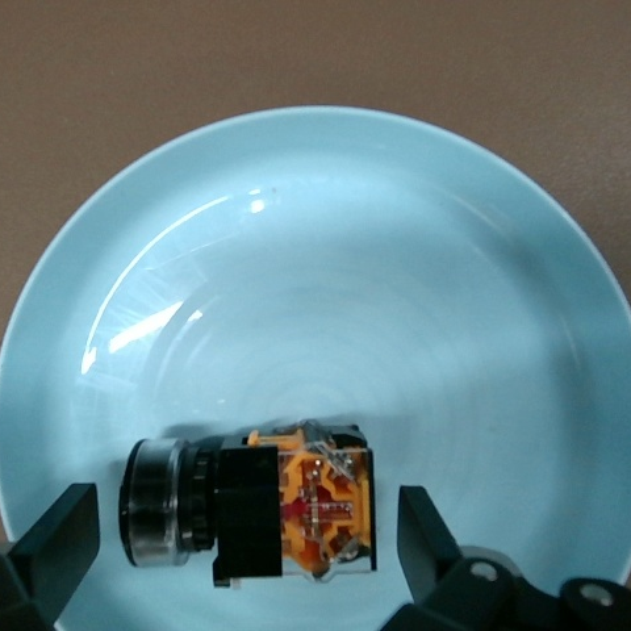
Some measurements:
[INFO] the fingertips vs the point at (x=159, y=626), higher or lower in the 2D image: higher
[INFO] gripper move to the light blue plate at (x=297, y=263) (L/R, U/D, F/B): 15mm to the right, 80mm up, 6mm back
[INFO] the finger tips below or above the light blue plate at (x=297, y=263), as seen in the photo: below
